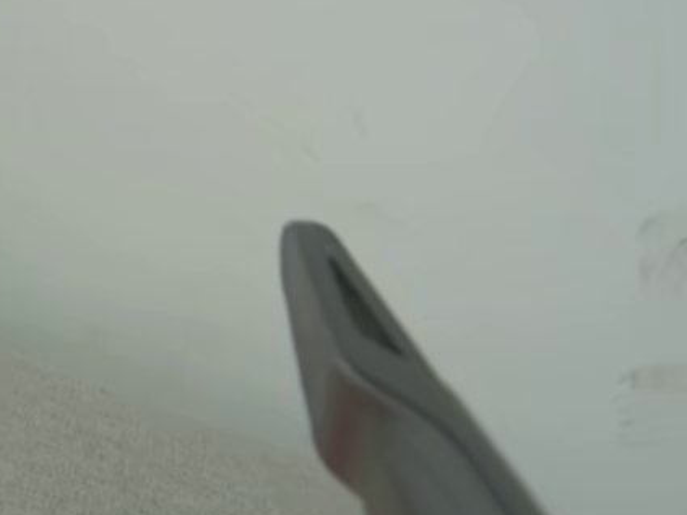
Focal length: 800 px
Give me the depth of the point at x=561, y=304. 21.5 inches.
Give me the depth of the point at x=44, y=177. 19.3 inches.
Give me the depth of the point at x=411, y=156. 19.5 inches.
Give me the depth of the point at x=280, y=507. 14.5 inches.
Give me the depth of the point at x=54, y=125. 18.7 inches.
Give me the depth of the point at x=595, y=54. 18.6 inches.
